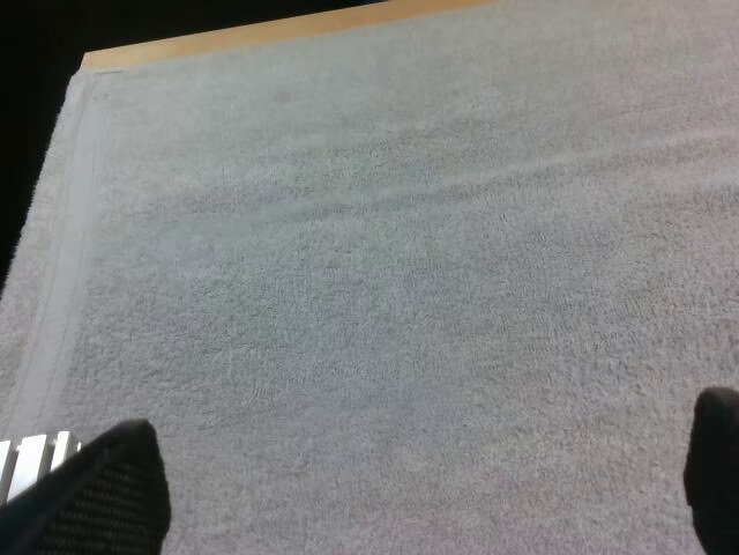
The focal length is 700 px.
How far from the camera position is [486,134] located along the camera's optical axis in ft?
1.45

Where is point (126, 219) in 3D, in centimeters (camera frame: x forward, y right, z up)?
(45.0, -16.4, 4.5)

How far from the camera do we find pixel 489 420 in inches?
13.09

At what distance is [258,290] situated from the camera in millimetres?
398

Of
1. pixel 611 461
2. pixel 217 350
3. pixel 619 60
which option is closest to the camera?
pixel 611 461

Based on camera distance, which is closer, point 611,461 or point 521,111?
point 611,461

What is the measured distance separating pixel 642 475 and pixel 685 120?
23.0cm

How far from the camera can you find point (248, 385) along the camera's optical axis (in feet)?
1.20

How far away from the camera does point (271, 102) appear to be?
0.49 m

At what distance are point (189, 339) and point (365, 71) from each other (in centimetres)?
23.4

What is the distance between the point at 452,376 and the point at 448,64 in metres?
0.24

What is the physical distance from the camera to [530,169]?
41.9 centimetres

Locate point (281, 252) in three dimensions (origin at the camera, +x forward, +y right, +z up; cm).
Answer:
(41.2, -6.1, 2.2)

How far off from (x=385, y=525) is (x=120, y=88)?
0.40 metres

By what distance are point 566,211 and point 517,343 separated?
0.09 meters

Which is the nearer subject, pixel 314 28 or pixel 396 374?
pixel 396 374

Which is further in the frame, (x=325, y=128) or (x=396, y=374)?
(x=325, y=128)

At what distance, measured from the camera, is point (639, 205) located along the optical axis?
1.298ft

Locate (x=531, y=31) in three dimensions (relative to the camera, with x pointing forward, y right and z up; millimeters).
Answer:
(495, 103, 180)

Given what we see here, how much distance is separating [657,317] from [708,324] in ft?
0.07

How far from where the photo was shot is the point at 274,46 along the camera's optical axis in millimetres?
535

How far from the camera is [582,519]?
11.58 inches

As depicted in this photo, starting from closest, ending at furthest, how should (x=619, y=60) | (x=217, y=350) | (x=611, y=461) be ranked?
(x=611, y=461) → (x=217, y=350) → (x=619, y=60)
